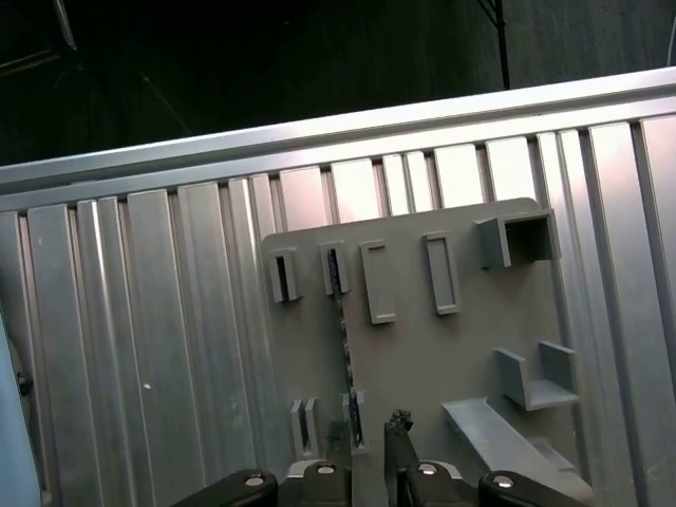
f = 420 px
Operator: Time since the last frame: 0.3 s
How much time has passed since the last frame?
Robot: 0.3 s have passed since the last frame.
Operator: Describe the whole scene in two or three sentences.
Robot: A flat grey board with raised rectangular frames and brackets lies on a ridged, silvery metal surface. Black gripper fingers reach in from the bottom of the view. Beyond the metal edge at the top, the background is very dark.
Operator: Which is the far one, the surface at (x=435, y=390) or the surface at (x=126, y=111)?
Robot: The surface at (x=126, y=111).
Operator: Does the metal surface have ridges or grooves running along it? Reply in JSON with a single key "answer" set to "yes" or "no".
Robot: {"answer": "yes"}
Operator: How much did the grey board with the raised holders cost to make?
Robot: The photo can't show what the board cost to make.
